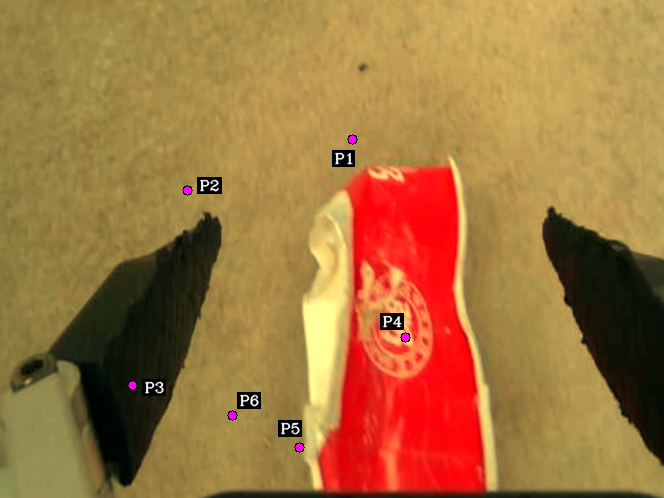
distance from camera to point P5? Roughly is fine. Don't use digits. Twenty-one centimetres.
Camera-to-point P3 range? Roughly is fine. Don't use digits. Eight centimetres.
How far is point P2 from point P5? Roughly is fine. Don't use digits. Thirteen centimetres.
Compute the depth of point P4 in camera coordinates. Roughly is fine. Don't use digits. Nineteen centimetres.
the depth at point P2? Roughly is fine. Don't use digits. Twenty-five centimetres.
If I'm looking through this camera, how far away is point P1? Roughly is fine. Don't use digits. Twenty-five centimetres.
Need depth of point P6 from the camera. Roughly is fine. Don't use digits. Twenty-one centimetres.
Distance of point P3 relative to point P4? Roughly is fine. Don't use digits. Thirteen centimetres.
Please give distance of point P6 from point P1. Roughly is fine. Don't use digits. Fourteen centimetres.
